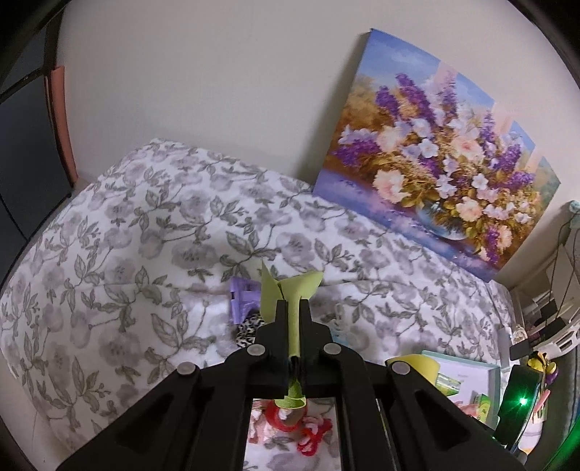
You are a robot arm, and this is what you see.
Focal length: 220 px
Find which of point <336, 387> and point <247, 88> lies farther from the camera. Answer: Point <247, 88> is further away.
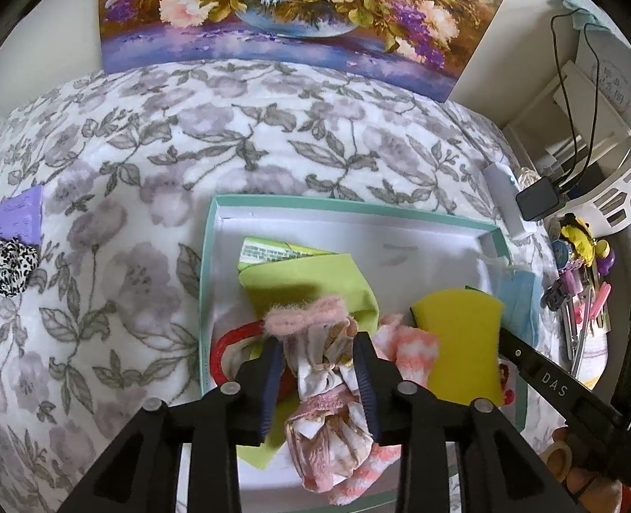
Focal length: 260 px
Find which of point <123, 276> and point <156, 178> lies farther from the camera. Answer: Point <156, 178> is further away.
